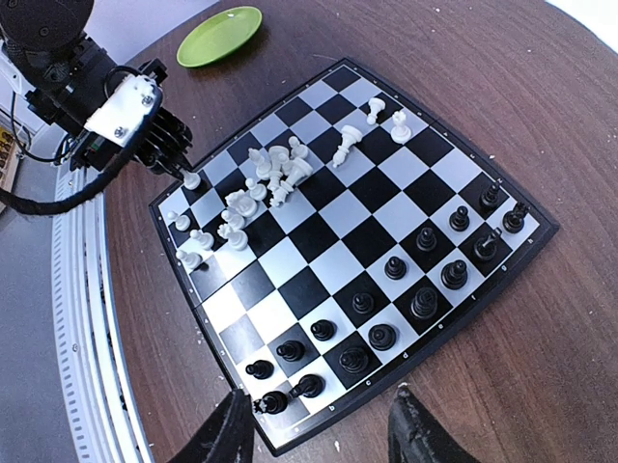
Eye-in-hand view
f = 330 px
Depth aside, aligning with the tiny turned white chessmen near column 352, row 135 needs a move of 3 centimeters right and 5 centimeters up.
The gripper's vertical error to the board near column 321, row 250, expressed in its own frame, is 3 centimeters down.
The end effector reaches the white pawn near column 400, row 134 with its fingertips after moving 7 centimeters right, 5 centimeters up and 22 centimeters forward.
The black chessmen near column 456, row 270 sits 15 centimeters from the gripper's fingertips.
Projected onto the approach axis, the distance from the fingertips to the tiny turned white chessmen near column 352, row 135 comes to 22 centimeters.
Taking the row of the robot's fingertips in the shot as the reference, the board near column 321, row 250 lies above it.
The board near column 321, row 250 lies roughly 17 centimeters from the fingertips.
